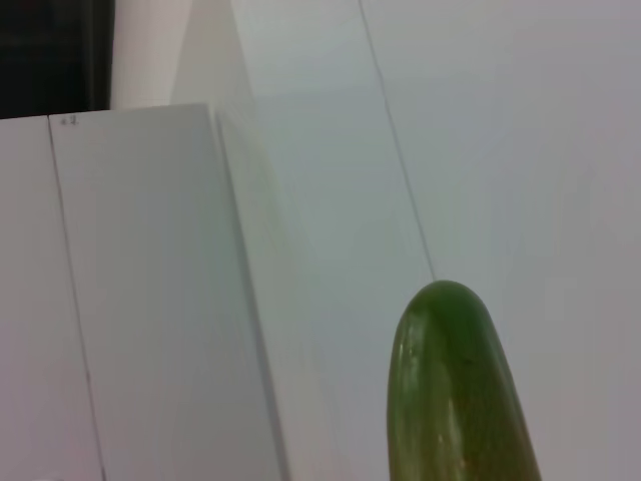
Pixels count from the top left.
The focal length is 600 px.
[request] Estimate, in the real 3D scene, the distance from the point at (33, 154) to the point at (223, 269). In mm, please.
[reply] 401mm.
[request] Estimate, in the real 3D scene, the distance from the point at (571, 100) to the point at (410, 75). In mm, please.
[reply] 192mm.
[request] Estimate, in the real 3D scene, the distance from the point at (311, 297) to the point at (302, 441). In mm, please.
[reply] 310mm.
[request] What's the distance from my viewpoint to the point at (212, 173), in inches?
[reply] 47.2in.
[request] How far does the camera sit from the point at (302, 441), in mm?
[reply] 1053mm.
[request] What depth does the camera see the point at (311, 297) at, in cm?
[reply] 89.1cm.
